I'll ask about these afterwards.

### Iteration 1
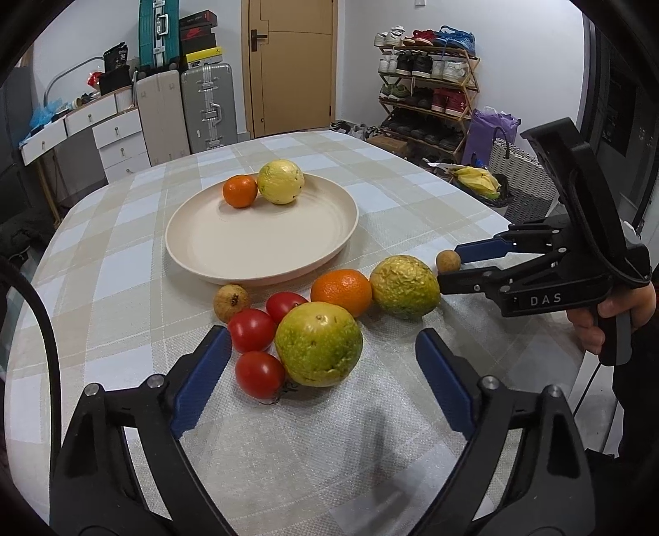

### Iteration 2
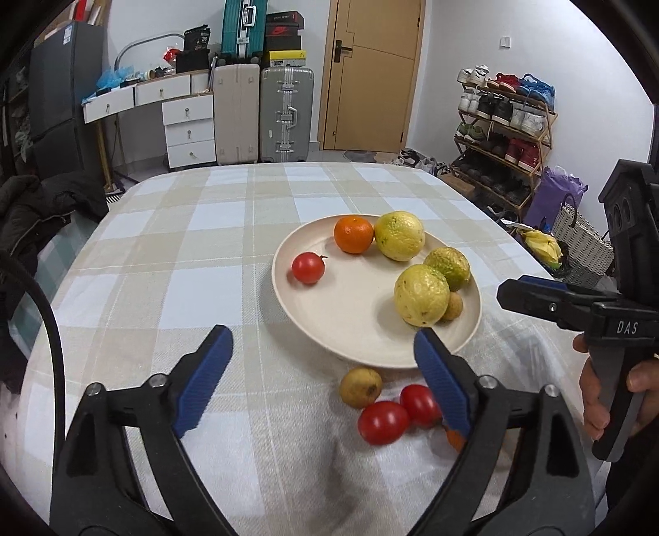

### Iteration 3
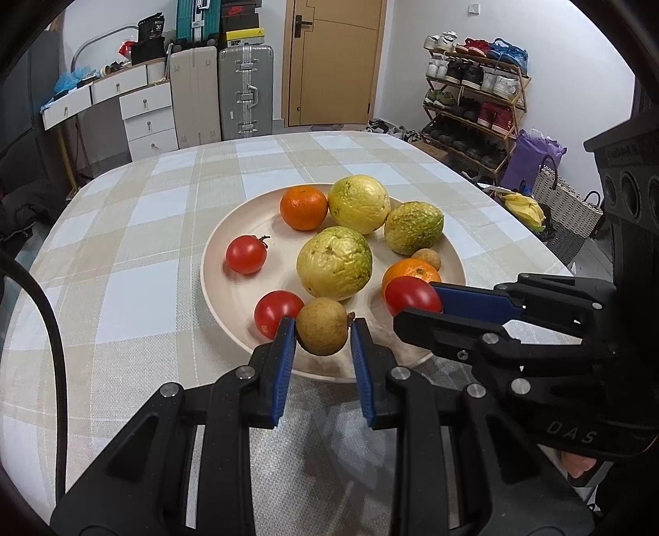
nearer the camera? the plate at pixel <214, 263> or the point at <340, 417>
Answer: the point at <340, 417>
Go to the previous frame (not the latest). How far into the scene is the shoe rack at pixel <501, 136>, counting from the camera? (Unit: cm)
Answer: approximately 146.3 cm
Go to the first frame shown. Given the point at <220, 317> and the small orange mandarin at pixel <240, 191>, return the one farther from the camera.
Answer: the small orange mandarin at pixel <240, 191>
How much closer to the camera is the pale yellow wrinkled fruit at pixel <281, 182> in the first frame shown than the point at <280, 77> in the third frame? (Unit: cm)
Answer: 207.6 cm
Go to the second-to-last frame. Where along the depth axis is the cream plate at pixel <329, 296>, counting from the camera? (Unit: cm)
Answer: approximately 26.4 cm
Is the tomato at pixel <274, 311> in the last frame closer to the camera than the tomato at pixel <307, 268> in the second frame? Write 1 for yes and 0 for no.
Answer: 1
